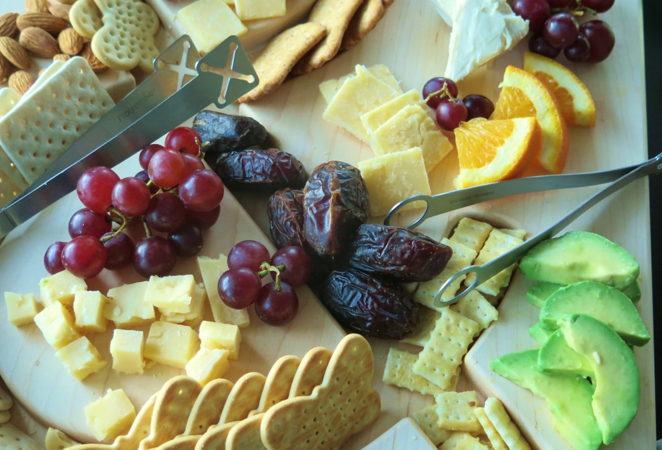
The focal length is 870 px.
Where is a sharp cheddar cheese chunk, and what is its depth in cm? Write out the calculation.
Position in the image: (412, 136)
Endpoints: (377, 128), (452, 145)
Size in pixels = sqrt((452 - 377)^2 + (145 - 128)^2) = 77 px
Physical size ≈ 4.1 cm
Depth = focal length * physical size / size in pixels = 870 * 4.1 / 77 = 46.3 cm
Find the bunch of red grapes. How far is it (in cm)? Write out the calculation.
Position in the image: (147, 202)
Endpoints: (49, 272), (211, 170)
Size in pixels = sqrt((211 - 49)^2 + (272 - 170)^2) = 191 px
Physical size ≈ 9.3 cm
Depth = focal length * physical size / size in pixels = 870 * 9.3 / 191 = 42.4 cm
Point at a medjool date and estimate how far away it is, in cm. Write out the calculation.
Position in the image: (397, 253)
Endpoints: (352, 245), (447, 262)
Size in pixels = sqrt((447 - 352)^2 + (262 - 245)^2) = 97 px
Physical size ≈ 4.6 cm
Depth = focal length * physical size / size in pixels = 870 * 4.6 / 97 = 41.3 cm
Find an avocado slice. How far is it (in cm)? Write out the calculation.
Position in the image: (606, 371)
Endpoints: (585, 314), (625, 428)
Size in pixels = sqrt((625 - 585)^2 + (428 - 314)^2) = 121 px
Physical size ≈ 5.3 cm
Depth = focal length * physical size / size in pixels = 870 * 5.3 / 121 = 38.1 cm
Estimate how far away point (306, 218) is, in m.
0.421
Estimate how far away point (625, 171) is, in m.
0.459
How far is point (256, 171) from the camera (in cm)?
45.0
